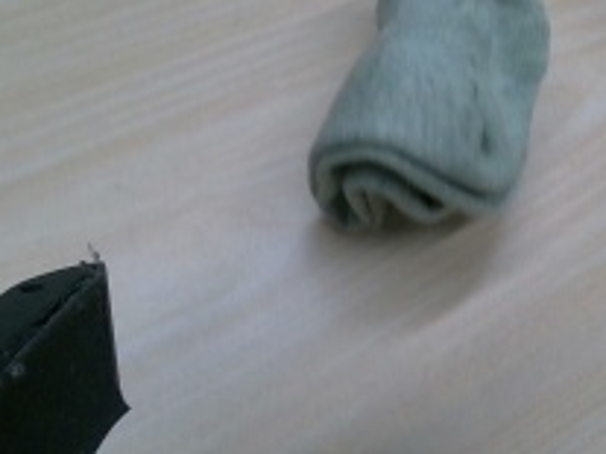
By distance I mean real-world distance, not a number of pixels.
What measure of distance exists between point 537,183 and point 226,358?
104mm

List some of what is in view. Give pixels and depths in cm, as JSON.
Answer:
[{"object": "sock", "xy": [440, 86], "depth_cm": 15.3}]

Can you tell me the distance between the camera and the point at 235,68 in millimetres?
208

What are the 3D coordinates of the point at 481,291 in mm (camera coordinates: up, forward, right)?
(-18, 170, 49)

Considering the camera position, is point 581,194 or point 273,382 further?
point 581,194

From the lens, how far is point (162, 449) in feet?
0.498

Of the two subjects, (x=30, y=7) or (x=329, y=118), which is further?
(x=30, y=7)

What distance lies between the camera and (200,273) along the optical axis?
0.569 ft

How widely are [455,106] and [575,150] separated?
2.48 inches

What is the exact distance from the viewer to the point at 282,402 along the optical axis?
156 millimetres

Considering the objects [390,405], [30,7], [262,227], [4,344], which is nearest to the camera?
[4,344]

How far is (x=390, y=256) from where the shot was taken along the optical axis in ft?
0.575

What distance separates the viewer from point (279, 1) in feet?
0.730

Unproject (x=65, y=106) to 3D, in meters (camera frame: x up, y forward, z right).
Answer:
(0.036, 0.201, -0.071)

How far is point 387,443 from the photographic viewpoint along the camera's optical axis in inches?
5.95

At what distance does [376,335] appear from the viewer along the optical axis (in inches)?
6.47

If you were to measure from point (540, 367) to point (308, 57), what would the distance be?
0.396 feet

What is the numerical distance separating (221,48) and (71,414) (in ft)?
0.512
